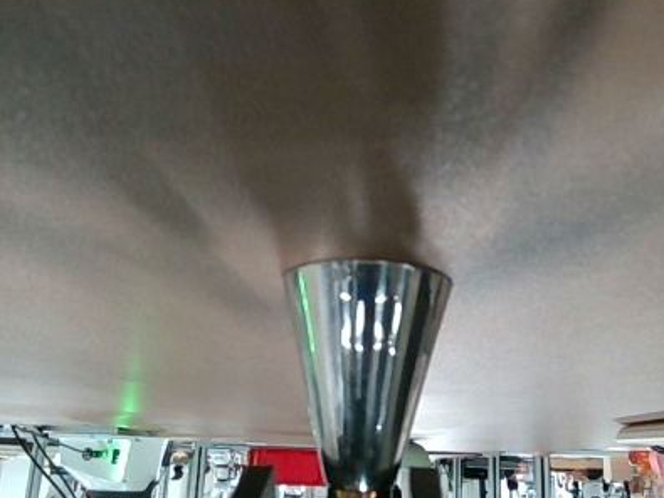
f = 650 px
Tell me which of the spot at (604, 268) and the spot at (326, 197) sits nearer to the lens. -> the spot at (326, 197)
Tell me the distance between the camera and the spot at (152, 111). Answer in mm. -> roughly 87 mm
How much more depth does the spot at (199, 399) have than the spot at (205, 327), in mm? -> roughly 281 mm
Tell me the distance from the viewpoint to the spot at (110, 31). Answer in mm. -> roughly 71 mm
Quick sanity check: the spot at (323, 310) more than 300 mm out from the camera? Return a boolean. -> false
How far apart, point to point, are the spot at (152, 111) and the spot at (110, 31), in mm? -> roughly 17 mm
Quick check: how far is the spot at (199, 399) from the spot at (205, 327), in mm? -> roughly 301 mm
